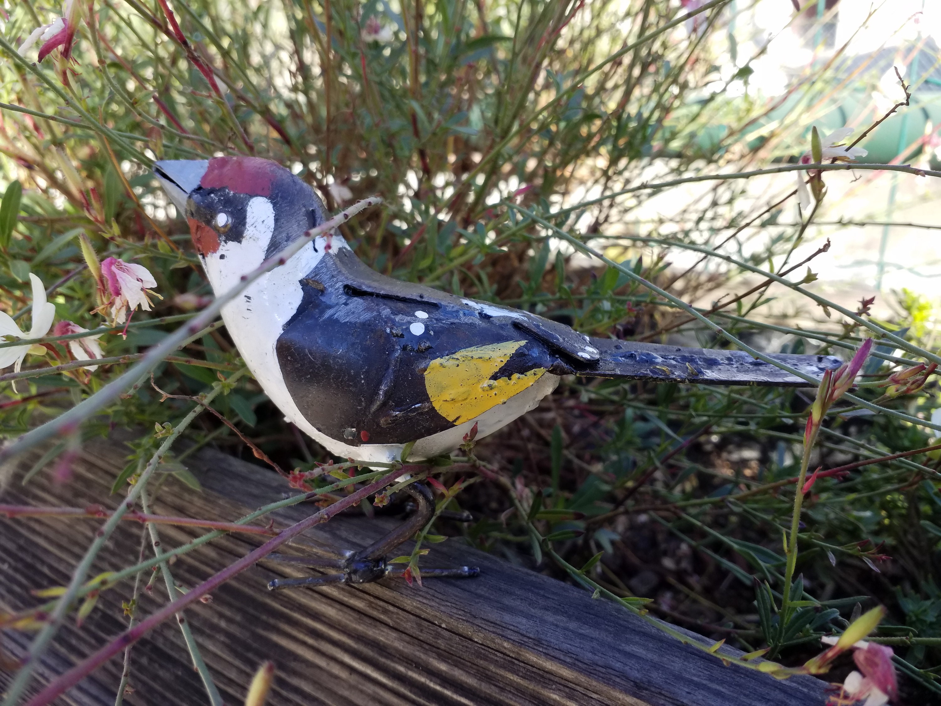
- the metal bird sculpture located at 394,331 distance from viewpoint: 20.2 centimetres
